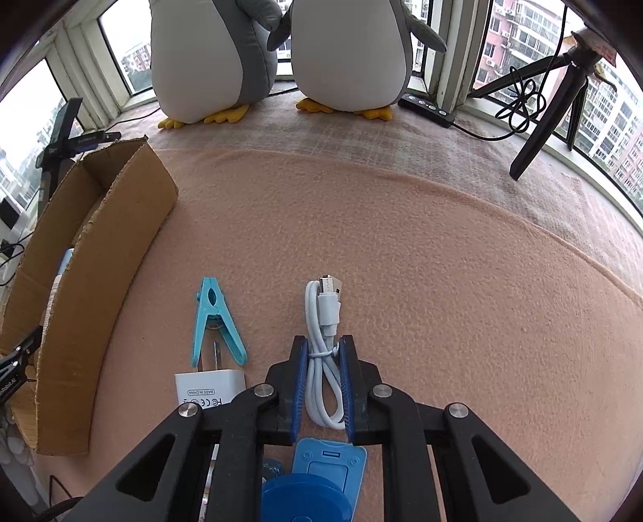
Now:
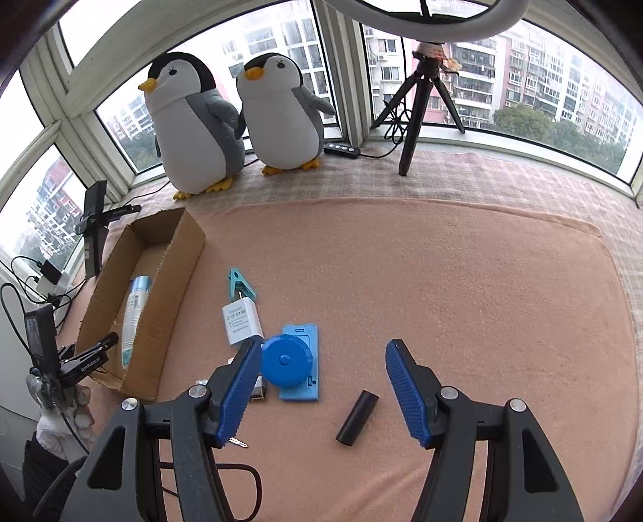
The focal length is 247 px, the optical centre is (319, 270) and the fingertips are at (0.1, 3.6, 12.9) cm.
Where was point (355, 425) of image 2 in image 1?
out of view
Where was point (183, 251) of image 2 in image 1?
[127, 220]
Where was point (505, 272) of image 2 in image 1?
[604, 374]
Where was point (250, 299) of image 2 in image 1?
[233, 371]
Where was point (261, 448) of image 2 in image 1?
out of view
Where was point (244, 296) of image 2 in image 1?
[223, 363]
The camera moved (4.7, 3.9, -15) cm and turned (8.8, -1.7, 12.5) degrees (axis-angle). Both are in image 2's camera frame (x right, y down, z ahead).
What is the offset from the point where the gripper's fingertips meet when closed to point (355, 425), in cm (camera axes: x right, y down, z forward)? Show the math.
Same point in image 1: out of view, so can't triangulate
Estimated depth ≈ 16.5 cm
Right of the camera ≈ 2.9 cm
Down from the camera ≈ 12.2 cm
Offset = (right, down, depth) - fingertips = (2.9, 12.2, 16.5) - (0.1, 3.6, 12.9) = (2.8, 8.6, 3.6) cm
Would the fingertips close on that exact spot? no
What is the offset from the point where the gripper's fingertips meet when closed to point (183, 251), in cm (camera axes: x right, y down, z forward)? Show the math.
Same point in image 1: (127, 220)
Lens distortion: large, but it has little effect on this depth
Without the rotation = (127, 220) rotated by (-8.8, 1.7, -12.5) degrees = (138, 299)
Disparity in y = 299 - 251 = 48 px
Pixels from centre = 299 - 270 = 29 px
Depth = (focal length × move down - pixels from centre × move ahead) / disparity = (247 × 3.9 - 29 × (-15)) / 48 = (963.3 - (-435)) / 48 = 1398.3 / 48 = 29.1 cm
Right of the camera ≈ -18.0 cm
Down from the camera ≈ -2.5 cm
Offset = (right, down, depth) - fingertips = (-18.0, -2.5, 29.1) - (0.1, 3.6, 12.9) = (-18.1, -6.1, 16.2) cm
Would the fingertips close on that exact spot? no
